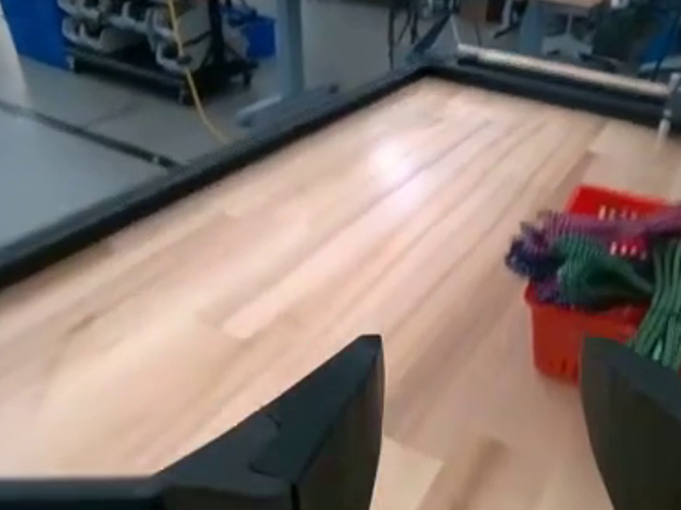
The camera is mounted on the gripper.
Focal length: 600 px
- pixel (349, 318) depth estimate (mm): 371
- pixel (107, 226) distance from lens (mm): 452
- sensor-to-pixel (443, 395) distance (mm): 314
